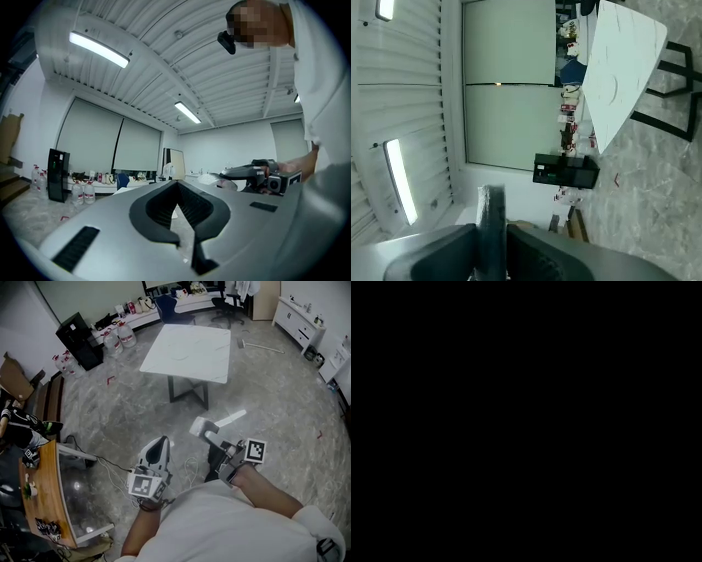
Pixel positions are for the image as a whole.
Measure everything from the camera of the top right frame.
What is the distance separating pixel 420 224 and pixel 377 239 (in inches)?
39.42

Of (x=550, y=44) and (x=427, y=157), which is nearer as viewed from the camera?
(x=427, y=157)

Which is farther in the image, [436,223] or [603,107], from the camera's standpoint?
[436,223]

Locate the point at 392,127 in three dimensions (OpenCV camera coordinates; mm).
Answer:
(-1807, -219, 1571)

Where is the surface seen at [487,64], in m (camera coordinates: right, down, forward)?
(-0.746, -1.575, 2.881)

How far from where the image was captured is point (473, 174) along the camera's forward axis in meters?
3.378

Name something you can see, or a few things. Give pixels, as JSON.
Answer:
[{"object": "plate", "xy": [491, 224]}]

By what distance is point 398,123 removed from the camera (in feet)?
5.531

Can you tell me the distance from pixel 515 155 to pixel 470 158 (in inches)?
44.46

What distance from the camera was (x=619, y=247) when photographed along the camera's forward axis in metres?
1.491

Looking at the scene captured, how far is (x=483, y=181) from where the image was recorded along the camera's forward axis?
11.202ft

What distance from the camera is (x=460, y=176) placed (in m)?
3.414

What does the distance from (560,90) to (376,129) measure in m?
3.092

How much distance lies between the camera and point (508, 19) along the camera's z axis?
2591 mm

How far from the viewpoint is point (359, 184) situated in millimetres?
1037

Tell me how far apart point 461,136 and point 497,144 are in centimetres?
83.5

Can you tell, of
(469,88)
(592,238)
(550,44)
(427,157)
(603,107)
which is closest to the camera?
(603,107)

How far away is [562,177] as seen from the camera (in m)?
2.594
